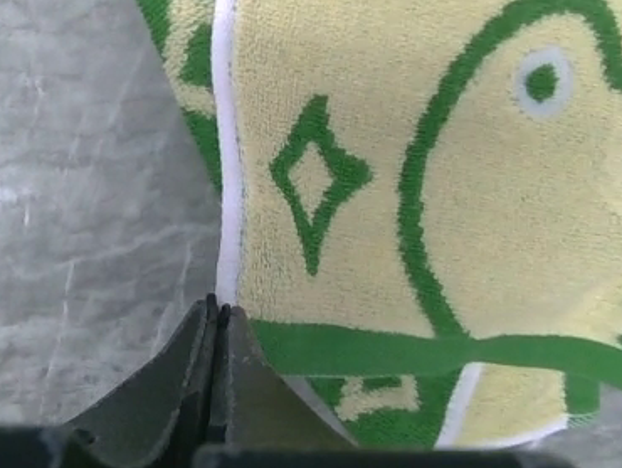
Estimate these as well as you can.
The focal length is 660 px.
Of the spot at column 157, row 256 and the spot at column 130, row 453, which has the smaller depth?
spot at column 130, row 453
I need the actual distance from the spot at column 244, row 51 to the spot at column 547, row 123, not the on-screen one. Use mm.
93
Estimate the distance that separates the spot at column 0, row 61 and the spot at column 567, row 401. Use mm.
220
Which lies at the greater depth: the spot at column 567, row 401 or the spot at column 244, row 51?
spot at column 567, row 401
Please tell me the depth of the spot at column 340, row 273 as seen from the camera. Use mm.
190
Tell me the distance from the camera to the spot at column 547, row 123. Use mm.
201
